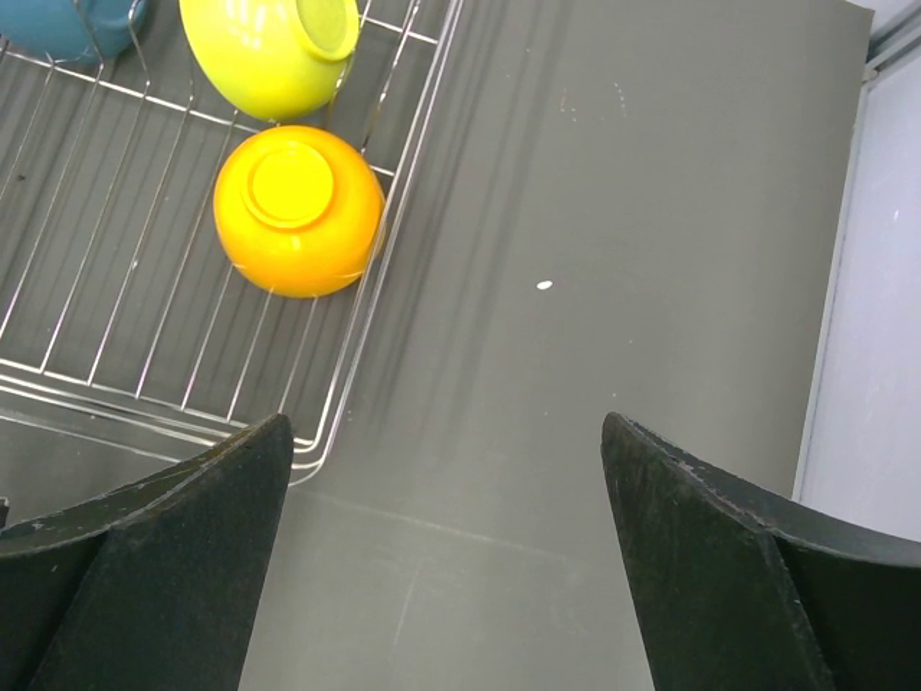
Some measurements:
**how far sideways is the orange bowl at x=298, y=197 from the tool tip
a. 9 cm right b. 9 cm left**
b

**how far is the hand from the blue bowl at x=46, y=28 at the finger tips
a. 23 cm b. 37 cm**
b

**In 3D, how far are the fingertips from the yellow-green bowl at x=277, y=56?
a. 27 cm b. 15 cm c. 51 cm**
a

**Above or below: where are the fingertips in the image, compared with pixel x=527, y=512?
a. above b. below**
a

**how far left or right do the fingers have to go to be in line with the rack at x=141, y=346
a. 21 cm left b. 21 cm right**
a

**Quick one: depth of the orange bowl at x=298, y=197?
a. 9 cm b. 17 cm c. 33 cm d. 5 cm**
c

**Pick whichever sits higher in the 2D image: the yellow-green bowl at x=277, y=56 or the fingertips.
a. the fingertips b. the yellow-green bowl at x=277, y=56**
b

